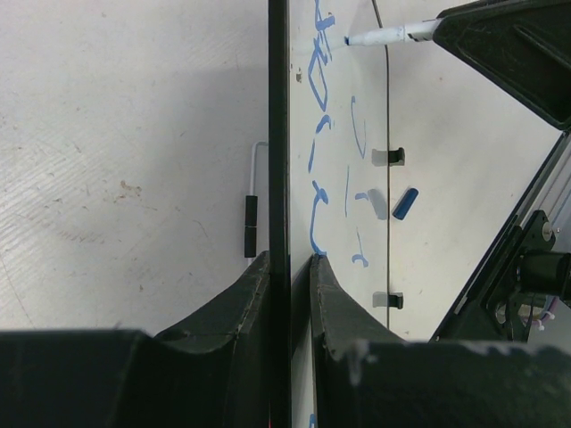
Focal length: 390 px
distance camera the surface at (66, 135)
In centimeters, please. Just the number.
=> 27.2
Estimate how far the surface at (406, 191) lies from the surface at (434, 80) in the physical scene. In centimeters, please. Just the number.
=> 14.1
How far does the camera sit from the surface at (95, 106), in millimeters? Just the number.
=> 280
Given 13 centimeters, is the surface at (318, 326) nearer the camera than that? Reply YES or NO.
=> YES
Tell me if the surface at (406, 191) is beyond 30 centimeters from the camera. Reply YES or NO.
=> YES
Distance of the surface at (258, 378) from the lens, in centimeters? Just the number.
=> 9.2
